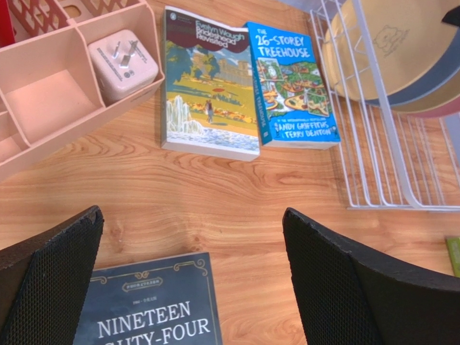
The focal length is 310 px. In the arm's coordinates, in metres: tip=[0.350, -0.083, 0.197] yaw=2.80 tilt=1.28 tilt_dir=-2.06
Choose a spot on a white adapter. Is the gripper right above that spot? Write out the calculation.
White adapter: pixel (123, 61)
Where the gripper would land: (110, 256)
Gap right in the image ~ -0.020 m (measured in the arm's xy plane; from this camera angle, the point appears right of the landing spot)
Gap up in the image ~ 0.179 m
Image right, in the arm's axes = (cos(yaw), sin(yaw)) = (cos(2.80), sin(2.80)) = (-0.942, 0.335)
Image up, in the arm's axes = (-sin(yaw), cos(yaw)) = (-0.335, -0.942)
Move = gap right * image right + gap up * image up = -0.020 * (-0.942, 0.335) + 0.179 * (-0.335, -0.942) = (-0.041, -0.175) m
Goal = tip + move = (0.350, -0.083) + (-0.041, -0.175) = (0.309, -0.258) m
Distance to move = sqrt((-0.041)**2 + (-0.175)**2) = 0.180 m
Lined up (within 0.02 m)? 0.180 >= 0.02, so no
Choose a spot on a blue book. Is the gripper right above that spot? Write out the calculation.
Blue book: pixel (296, 119)
Where the gripper would land: (110, 256)
Gap right in the image ~ 0.243 m
Gap up in the image ~ 0.207 m
Image right, in the arm's axes = (cos(yaw), sin(yaw)) = (cos(2.80), sin(2.80)) = (-0.942, 0.335)
Image up, in the arm's axes = (-sin(yaw), cos(yaw)) = (-0.335, -0.942)
Move = gap right * image right + gap up * image up = 0.243 * (-0.942, 0.335) + 0.207 * (-0.335, -0.942) = (-0.298, -0.114) m
Goal = tip + move = (0.350, -0.083) + (-0.298, -0.114) = (0.052, -0.197) m
Distance to move = sqrt((-0.298)**2 + (-0.114)**2) = 0.319 m
Lined up (within 0.02 m)? 0.319 >= 0.02, so no
